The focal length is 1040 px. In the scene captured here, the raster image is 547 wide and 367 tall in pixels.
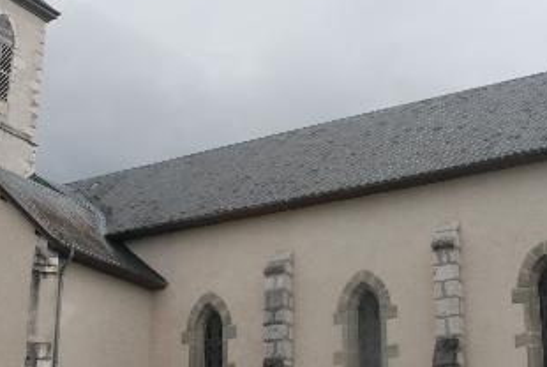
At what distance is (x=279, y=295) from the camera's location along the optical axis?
23.7m

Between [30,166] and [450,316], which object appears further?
[30,166]

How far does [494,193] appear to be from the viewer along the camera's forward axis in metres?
22.1

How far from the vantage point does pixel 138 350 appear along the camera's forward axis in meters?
25.7

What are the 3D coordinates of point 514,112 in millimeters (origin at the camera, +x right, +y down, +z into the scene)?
(5525, -1637, 23912)

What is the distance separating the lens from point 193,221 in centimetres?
2602

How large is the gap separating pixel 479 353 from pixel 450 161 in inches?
168

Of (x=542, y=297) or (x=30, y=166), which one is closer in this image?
(x=542, y=297)

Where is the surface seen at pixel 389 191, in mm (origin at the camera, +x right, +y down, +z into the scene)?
(2593, 180, 23421)

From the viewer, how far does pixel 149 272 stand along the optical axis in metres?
26.4

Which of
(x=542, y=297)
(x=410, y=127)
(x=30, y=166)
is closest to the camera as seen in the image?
(x=542, y=297)

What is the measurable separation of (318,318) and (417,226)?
3054 mm

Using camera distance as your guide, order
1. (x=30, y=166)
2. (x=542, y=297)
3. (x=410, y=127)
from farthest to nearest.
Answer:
(x=30, y=166) → (x=410, y=127) → (x=542, y=297)

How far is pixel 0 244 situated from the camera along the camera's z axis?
24.4m

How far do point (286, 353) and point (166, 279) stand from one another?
4.56 meters

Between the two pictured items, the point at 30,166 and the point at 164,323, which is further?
the point at 30,166

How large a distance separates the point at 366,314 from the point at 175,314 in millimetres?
5278

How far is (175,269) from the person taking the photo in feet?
86.5

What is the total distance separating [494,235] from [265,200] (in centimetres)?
591

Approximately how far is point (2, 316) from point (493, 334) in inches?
429

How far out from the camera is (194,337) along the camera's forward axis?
83.7ft

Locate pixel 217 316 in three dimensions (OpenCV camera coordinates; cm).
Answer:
(-136, 325, 2551)

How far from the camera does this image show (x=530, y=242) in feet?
69.9
